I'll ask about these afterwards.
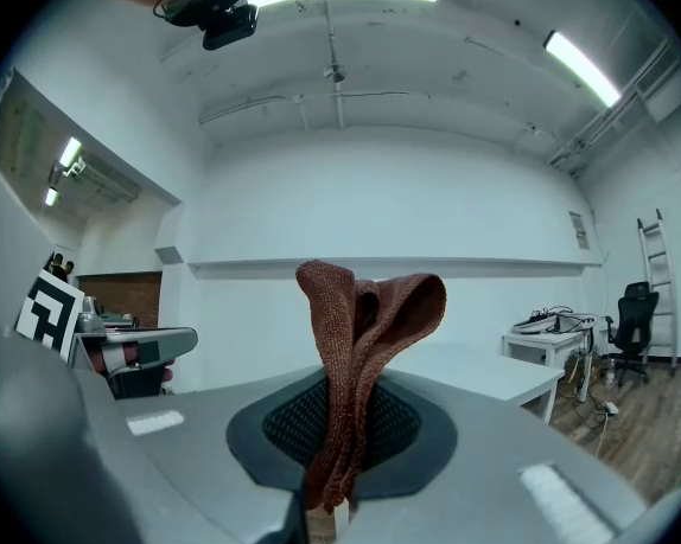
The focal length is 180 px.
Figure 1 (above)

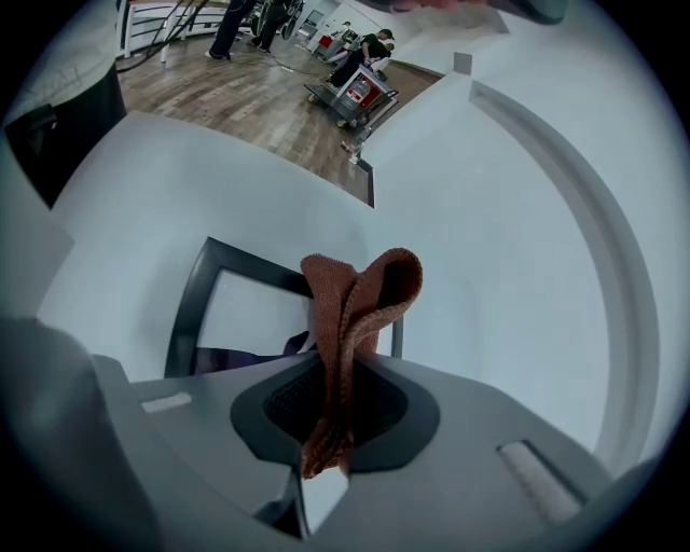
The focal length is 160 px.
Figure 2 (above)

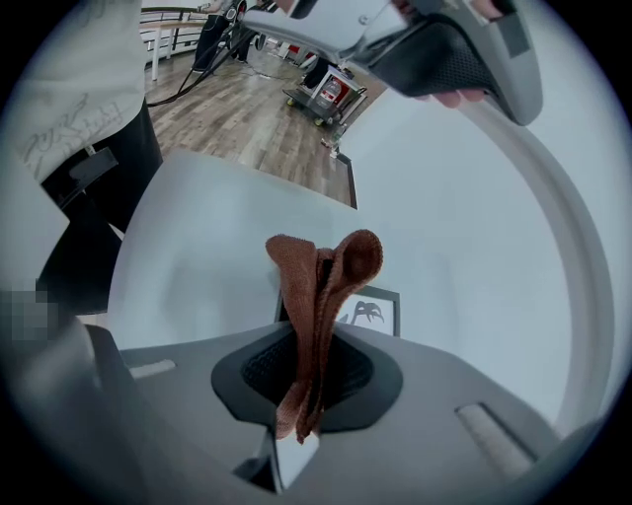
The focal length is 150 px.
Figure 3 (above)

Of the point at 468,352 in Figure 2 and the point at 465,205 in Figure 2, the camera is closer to the point at 468,352 in Figure 2.
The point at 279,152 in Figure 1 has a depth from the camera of 166cm.
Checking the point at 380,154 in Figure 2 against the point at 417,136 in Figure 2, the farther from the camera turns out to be the point at 380,154 in Figure 2.
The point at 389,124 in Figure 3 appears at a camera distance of 119cm.
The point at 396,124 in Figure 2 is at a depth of 146cm.
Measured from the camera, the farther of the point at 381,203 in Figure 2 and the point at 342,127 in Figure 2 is the point at 342,127 in Figure 2.
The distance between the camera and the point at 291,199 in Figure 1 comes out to 150cm.
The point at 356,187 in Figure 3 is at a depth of 147cm.
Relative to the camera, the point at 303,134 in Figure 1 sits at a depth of 169cm.
